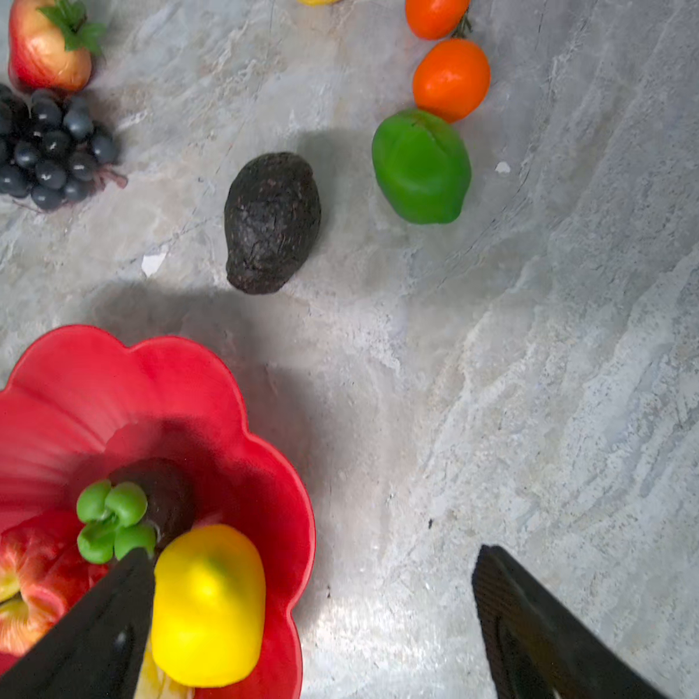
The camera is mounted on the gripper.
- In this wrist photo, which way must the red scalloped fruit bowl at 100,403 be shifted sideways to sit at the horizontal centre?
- right
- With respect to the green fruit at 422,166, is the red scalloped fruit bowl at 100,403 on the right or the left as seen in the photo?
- left
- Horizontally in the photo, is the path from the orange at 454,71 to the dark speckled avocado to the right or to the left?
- left
